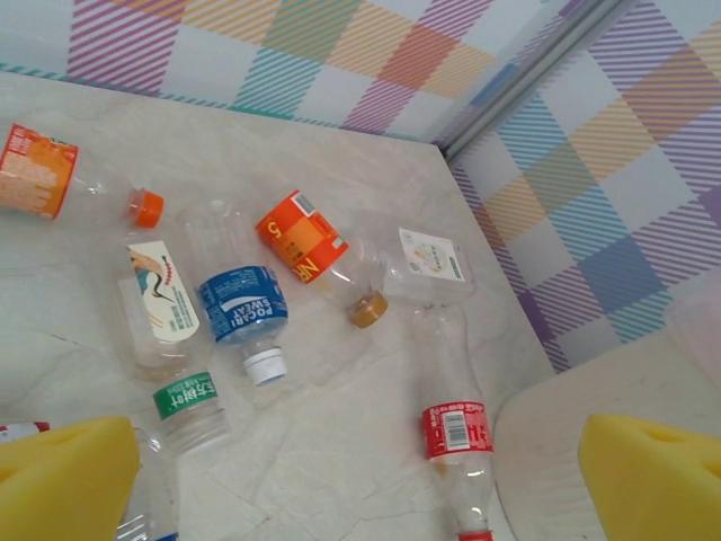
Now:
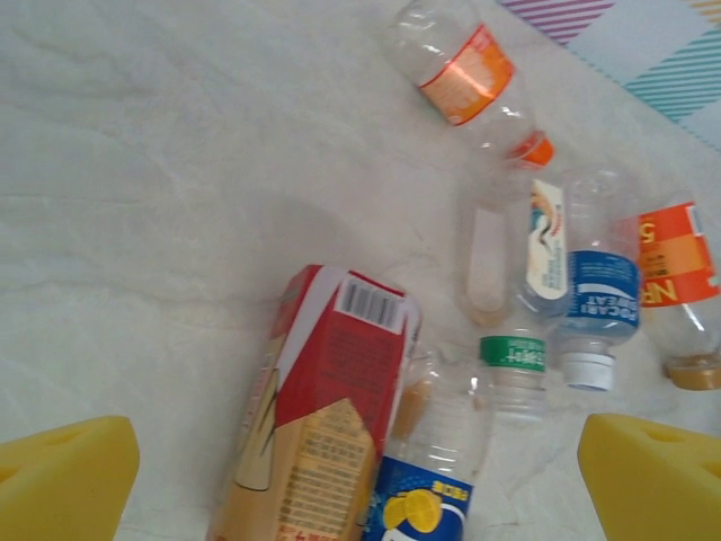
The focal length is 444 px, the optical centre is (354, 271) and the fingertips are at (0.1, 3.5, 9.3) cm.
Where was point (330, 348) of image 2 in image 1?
out of view
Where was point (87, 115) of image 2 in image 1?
out of view
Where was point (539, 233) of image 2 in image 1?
[152, 290]
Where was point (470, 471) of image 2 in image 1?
[173, 521]
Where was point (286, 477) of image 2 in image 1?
out of view
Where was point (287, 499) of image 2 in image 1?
out of view
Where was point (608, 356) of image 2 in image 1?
[275, 348]
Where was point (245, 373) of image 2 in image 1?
out of view
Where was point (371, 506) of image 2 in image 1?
out of view
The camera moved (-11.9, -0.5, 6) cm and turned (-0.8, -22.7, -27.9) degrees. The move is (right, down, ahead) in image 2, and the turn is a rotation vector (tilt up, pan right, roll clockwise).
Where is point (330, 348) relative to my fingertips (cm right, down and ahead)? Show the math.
Same point in image 1: out of view, so can't triangulate
Depth by eye ~ 19.5 cm
Right of the camera = (x - centre x) * depth / focal length = (330 - 354) * 19.5 / 444 = -1.1 cm
Down from the camera = (y - centre y) * depth / focal length = (348 - 271) * 19.5 / 444 = 3.4 cm
From the fingertips = (right, down, depth) - fingertips = (-1.1, 3.4, 19.5) - (0.1, 3.5, 9.3) = (-1.2, -0.1, 10.2) cm
Between the fingers? no
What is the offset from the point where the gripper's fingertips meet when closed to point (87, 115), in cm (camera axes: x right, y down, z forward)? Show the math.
Same point in image 1: out of view, so can't triangulate
Depth by eye ~ 23.7 cm
Right of the camera ~ -14.4 cm
Down from the camera ~ -8.5 cm
From the fingertips = (right, down, depth) - fingertips = (-14.4, -8.5, 23.7) - (0.1, 3.5, 9.3) = (-14.5, -12.0, 14.4) cm
Between the fingers? no
